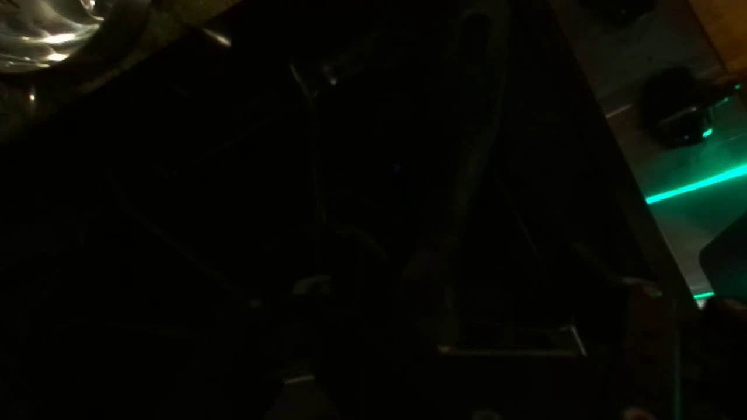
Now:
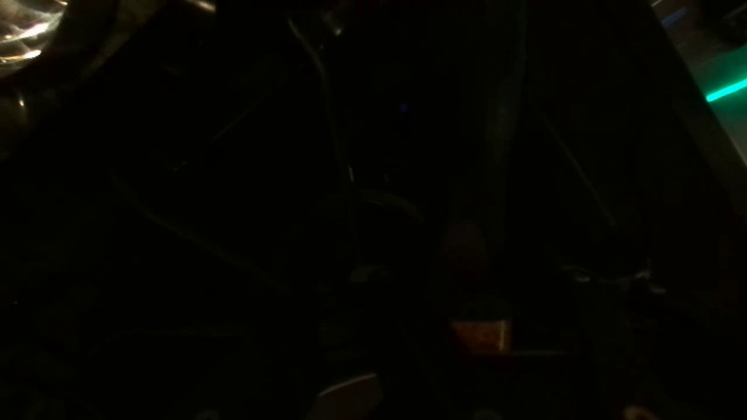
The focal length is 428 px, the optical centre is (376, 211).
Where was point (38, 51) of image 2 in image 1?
[64, 56]
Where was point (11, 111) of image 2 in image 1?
[21, 102]
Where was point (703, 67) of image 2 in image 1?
[644, 174]
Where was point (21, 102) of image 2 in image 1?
[32, 97]
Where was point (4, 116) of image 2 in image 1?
[13, 105]
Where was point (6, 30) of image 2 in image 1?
[35, 32]
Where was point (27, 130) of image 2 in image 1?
[31, 122]
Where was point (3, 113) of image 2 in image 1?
[12, 103]
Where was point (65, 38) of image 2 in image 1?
[91, 49]
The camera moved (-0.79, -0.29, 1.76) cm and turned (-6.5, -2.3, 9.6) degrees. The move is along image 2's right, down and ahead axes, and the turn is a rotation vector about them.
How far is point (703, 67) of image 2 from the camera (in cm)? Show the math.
Same point in image 1: (644, 174)
Lens distortion: small
Without the rotation = (644, 174) rotated by (6.5, 2.3, -9.6) degrees = (660, 75)
Parallax in x = 660 - 703 = -43 px
Pixels from centre = 660 - 376 = 284 px
Depth = (focal length * move right - pixels from centre * move ahead) / parallax = (428 * (-0.79) - 284 * 1.76) / (-43) = (-338.12 - 499.84) / (-43) = -837.96 / (-43) = 19.5 cm
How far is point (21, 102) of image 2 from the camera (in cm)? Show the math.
Same point in image 1: (32, 97)
Lens distortion: small
Without the rotation = (32, 97) rotated by (6.5, 2.3, -9.6) degrees = (32, 106)
Parallax in x = 32 - 21 = 11 px
Pixels from centre = 32 - 376 = -344 px
Depth = (focal length * move right - pixels from centre * move ahead) / parallax = (428 * (-0.79) - (-344) * 1.76) / 11 = (-338.12 - (-605.44)) / 11 = 267.32 / 11 = 24.3 cm
